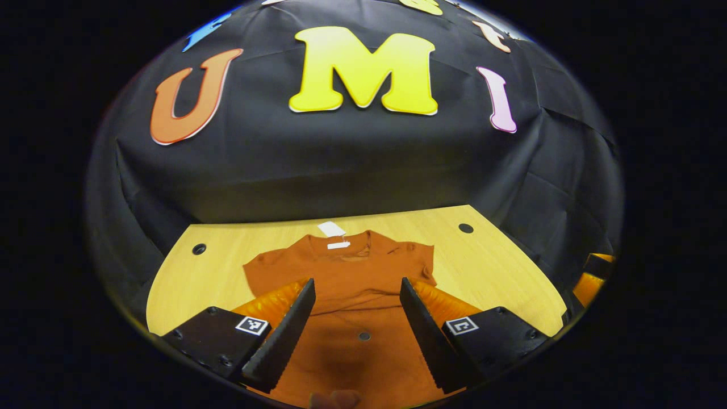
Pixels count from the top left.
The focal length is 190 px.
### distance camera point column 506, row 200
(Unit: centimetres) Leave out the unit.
67.2

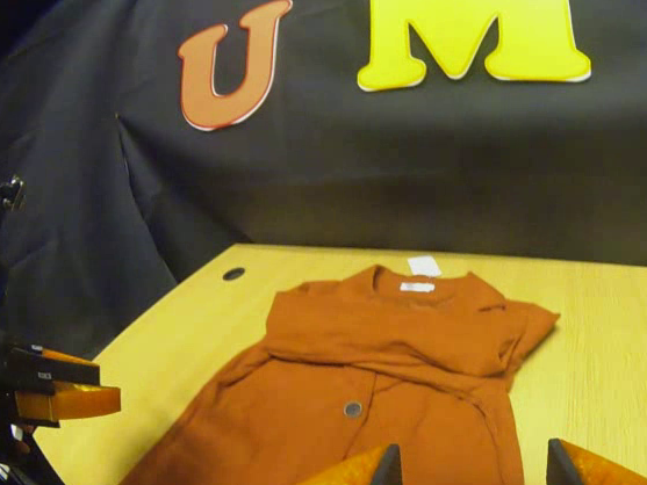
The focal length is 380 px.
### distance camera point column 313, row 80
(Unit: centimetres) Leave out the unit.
61.1

